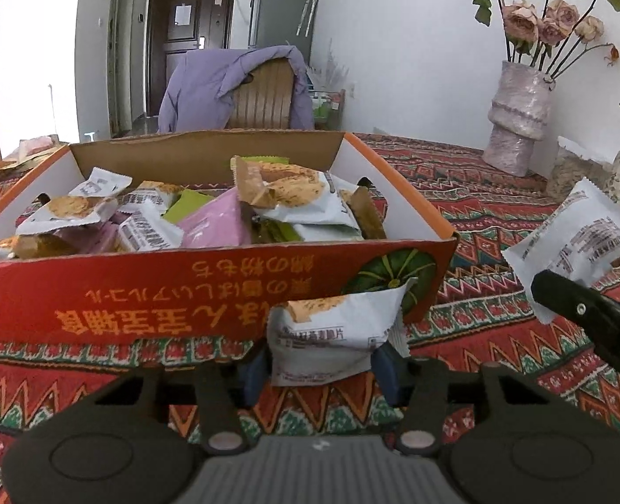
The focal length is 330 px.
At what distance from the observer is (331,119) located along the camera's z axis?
6.556ft

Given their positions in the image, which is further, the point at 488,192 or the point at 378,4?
the point at 378,4

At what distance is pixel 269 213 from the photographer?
18.9 cm

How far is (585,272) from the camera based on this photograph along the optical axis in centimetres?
12.9

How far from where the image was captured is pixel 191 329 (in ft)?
0.576

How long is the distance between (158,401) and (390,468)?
6.2 cm

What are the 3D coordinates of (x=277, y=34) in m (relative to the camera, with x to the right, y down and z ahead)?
(-0.306, -1.956, 2.491)

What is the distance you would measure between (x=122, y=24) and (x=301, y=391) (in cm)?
431.9

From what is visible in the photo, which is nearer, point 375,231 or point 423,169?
point 375,231

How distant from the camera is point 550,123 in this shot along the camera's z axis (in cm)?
57.1

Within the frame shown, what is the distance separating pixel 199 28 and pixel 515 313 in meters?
4.843

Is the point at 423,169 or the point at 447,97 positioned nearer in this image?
the point at 423,169

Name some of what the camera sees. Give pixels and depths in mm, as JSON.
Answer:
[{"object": "box", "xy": [201, 288], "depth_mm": 156}, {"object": "purple coat", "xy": [233, 85], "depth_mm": 1015}, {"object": "white packet", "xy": [332, 336], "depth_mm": 129}]

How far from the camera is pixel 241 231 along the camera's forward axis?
188 mm

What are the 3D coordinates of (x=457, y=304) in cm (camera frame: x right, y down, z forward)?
(11.6, 4.1, 23.7)

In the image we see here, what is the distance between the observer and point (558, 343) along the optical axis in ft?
0.661

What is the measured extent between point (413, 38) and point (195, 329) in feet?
4.569

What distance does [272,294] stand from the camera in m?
0.169
